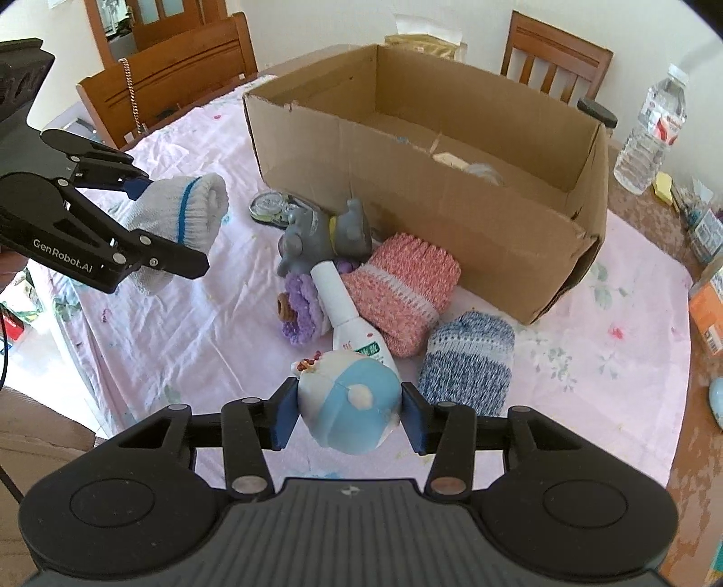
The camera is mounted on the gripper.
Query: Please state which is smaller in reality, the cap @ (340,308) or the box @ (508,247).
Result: the cap
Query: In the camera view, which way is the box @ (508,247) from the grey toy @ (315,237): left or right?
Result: right
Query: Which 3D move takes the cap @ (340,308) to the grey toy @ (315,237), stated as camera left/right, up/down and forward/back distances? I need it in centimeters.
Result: left 1.9 cm, up 5.1 cm and forward 3.9 cm
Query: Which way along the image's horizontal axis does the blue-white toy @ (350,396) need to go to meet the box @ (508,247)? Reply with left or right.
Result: right
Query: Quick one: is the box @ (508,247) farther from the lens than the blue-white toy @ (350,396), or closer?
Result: farther
